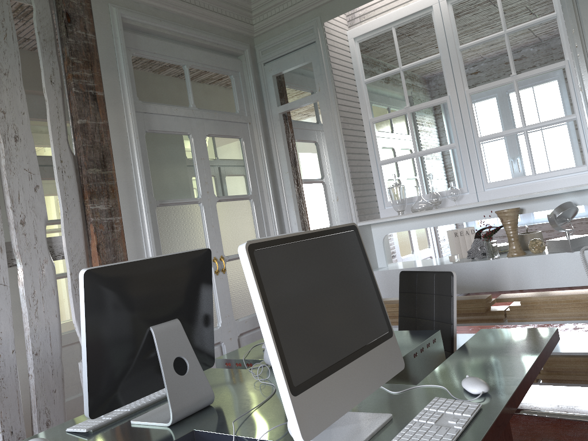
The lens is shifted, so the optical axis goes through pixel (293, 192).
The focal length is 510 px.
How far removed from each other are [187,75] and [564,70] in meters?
2.40

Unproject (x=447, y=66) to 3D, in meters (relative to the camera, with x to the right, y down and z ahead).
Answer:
(1.04, -0.86, 3.47)

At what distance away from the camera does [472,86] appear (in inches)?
134

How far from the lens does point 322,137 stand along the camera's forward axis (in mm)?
4685

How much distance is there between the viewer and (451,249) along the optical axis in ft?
11.4

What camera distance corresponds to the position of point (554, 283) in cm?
283

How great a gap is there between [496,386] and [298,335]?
61 centimetres

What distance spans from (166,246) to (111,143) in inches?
27.3

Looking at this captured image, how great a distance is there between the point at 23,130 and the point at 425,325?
2.19 metres

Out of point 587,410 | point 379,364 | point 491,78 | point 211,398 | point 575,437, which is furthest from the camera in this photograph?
point 491,78

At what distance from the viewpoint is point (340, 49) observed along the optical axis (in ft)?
12.4

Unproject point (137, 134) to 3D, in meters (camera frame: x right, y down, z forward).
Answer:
(-0.91, -0.34, 2.95)

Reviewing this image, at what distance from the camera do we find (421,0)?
356cm

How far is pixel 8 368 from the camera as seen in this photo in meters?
2.25

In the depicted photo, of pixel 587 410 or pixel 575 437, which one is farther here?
pixel 587 410

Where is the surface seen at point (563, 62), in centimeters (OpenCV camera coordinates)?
(162, -78, 306)

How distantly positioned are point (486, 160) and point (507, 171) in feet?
0.52

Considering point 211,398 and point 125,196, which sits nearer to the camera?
point 211,398

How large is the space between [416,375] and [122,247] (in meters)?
1.70

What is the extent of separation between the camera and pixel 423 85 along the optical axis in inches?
142

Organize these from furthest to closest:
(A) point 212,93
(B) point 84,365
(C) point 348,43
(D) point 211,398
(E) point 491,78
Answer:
(C) point 348,43, (A) point 212,93, (E) point 491,78, (D) point 211,398, (B) point 84,365

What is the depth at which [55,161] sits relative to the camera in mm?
2593

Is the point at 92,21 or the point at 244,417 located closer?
the point at 244,417
